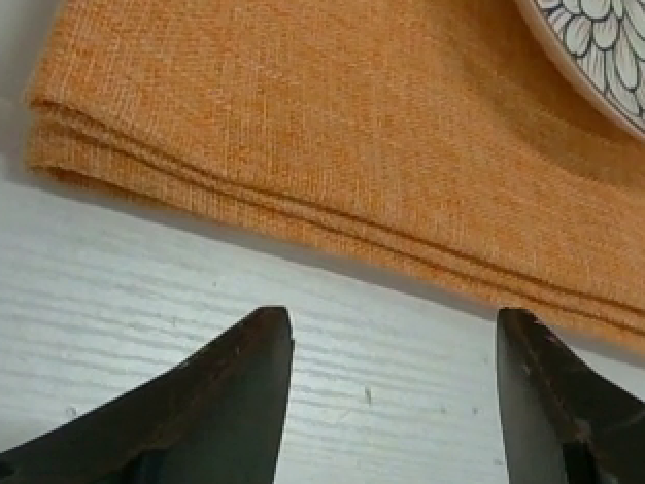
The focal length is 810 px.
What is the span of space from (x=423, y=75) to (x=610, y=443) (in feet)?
0.735

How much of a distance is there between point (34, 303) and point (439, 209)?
0.406 ft

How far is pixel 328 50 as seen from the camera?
0.269 meters

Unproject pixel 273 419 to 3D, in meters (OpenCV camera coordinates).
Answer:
(-0.008, 0.029, 0.136)

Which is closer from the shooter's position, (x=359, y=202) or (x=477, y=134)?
(x=359, y=202)

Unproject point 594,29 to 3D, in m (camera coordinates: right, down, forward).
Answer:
(0.118, -0.093, 0.338)

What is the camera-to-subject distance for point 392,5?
29.1 cm

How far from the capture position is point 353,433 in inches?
9.90

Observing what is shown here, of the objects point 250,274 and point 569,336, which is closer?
point 250,274

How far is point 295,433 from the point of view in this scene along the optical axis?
24.3 cm

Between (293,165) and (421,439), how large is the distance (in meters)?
0.099

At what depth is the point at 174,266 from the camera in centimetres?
23.8

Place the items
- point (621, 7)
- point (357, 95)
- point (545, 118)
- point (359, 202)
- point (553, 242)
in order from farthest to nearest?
point (621, 7) > point (545, 118) > point (553, 242) > point (357, 95) > point (359, 202)

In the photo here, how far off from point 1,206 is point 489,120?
0.558 feet

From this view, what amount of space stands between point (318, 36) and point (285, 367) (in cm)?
14.8

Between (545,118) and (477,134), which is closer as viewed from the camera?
(477,134)

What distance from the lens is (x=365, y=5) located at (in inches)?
11.20

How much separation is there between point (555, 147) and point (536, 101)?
0.020 meters

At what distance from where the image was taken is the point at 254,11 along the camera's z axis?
257 millimetres

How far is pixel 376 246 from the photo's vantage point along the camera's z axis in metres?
0.256

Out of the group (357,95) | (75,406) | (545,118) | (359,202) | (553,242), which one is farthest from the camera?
(545,118)

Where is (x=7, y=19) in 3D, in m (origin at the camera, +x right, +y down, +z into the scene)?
(-0.085, -0.061, 0.233)

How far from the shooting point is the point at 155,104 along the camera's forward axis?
218mm
